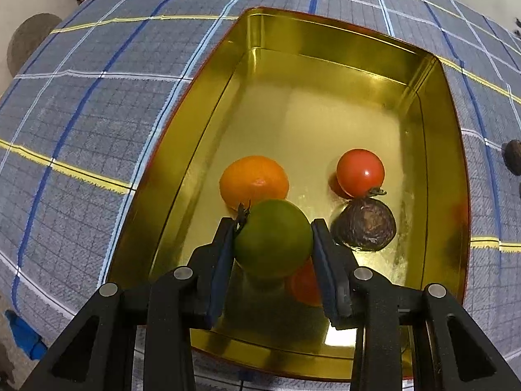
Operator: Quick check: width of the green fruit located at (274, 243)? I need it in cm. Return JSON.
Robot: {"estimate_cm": 3.3}
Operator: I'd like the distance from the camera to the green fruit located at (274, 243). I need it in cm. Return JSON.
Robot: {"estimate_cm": 9.7}
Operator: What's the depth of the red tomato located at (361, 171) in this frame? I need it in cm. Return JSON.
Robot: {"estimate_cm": 14.5}
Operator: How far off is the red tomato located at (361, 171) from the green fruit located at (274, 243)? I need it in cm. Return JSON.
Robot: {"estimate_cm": 7.6}
